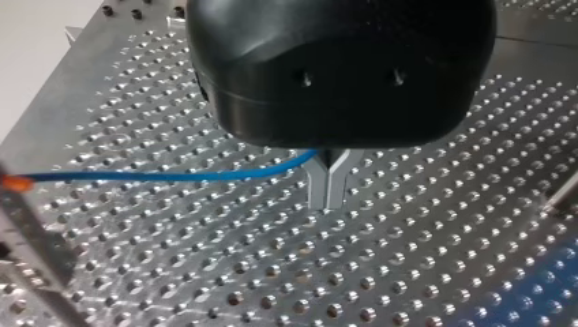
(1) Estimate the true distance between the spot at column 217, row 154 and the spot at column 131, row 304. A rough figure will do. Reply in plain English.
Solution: Measured point to point, the spot at column 217, row 154 and the spot at column 131, row 304 are 5 inches apart.
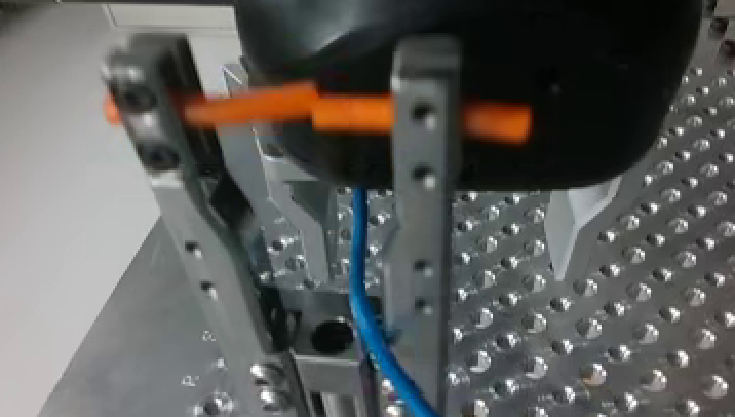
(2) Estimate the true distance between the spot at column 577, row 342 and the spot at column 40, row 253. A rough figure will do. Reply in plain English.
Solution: Measured point to point, the spot at column 577, row 342 and the spot at column 40, row 253 are 51 inches apart.
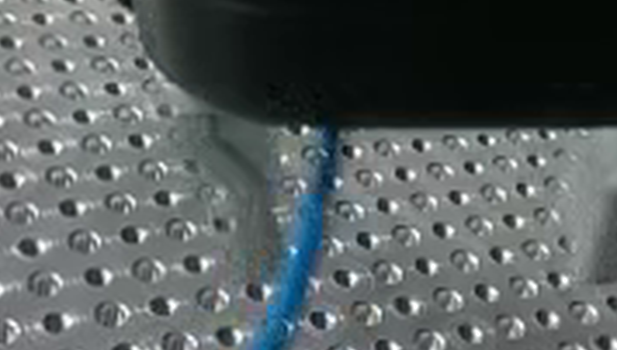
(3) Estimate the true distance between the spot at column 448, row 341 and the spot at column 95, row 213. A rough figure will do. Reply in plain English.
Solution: Measured point to point, the spot at column 448, row 341 and the spot at column 95, row 213 are 4 inches apart.
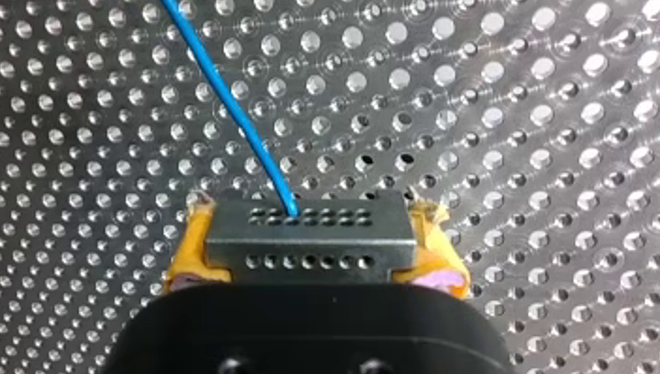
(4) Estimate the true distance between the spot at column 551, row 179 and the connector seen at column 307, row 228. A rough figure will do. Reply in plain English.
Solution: Measured point to point, the spot at column 551, row 179 and the connector seen at column 307, row 228 are 7 inches apart.
